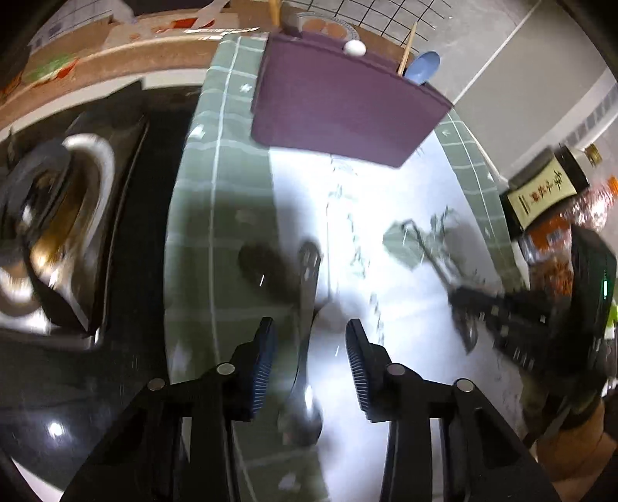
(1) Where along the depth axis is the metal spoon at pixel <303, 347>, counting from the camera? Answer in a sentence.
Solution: The metal spoon at pixel <303, 347> sits 14.3 centimetres from the camera.
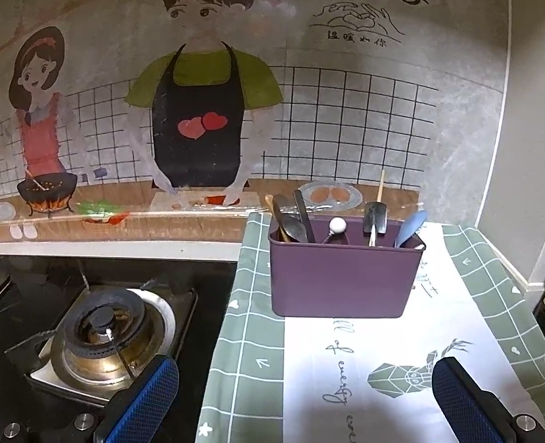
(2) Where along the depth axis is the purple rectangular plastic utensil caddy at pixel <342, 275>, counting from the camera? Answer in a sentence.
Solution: The purple rectangular plastic utensil caddy at pixel <342, 275> sits 34.0 centimetres from the camera.
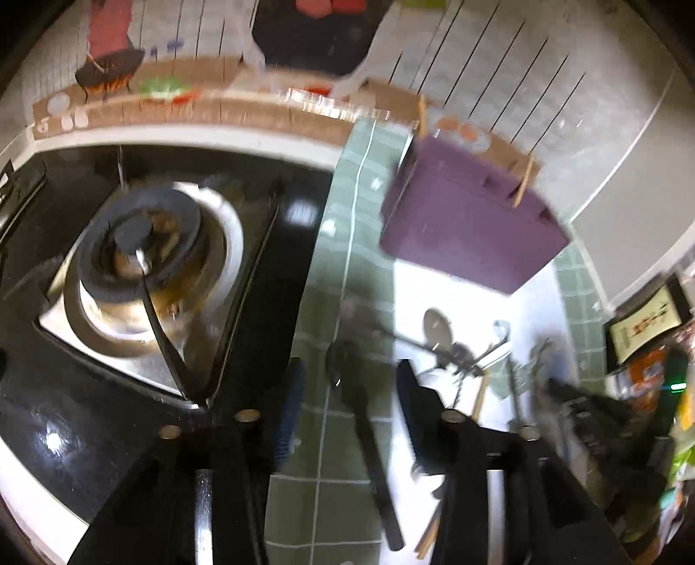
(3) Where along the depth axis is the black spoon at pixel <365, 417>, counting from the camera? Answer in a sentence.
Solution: The black spoon at pixel <365, 417> sits 17.1 centimetres from the camera.
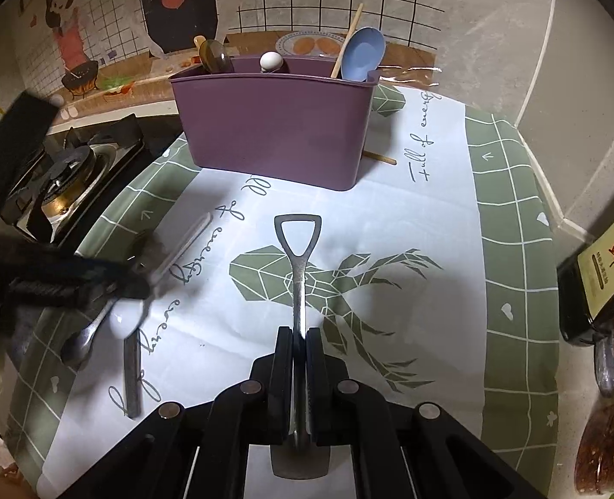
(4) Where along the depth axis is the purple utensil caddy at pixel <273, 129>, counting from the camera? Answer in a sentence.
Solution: The purple utensil caddy at pixel <273, 129> sits 20.7 centimetres from the camera.
